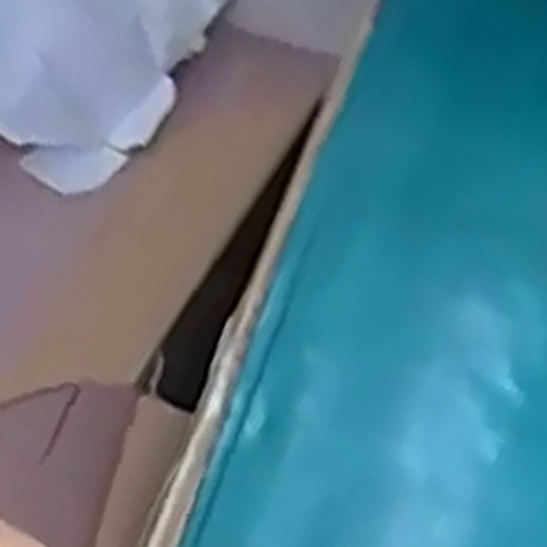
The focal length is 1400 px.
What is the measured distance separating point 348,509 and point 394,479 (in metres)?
0.019

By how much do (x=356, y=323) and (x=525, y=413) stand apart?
8.0 cm

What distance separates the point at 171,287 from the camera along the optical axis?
2500 millimetres

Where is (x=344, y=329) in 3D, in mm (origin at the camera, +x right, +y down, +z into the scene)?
(27, 22, 549)

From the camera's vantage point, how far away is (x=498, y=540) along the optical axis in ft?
1.513

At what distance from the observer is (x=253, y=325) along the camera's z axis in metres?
0.529

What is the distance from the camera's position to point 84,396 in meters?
1.147

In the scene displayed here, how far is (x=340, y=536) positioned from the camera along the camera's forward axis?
0.464 metres

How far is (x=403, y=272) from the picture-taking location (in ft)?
1.930

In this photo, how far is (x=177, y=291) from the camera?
8.164 ft

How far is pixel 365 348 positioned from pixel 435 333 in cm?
2.9

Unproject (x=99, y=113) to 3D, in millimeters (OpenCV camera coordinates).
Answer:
(-202, -185, 1641)

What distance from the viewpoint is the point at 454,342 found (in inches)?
21.24

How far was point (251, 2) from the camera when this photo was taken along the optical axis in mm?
1834

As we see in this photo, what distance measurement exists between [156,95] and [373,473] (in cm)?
124.7

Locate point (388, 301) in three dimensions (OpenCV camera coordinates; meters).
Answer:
(0.045, 0.011, 0.565)

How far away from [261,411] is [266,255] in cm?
8.4
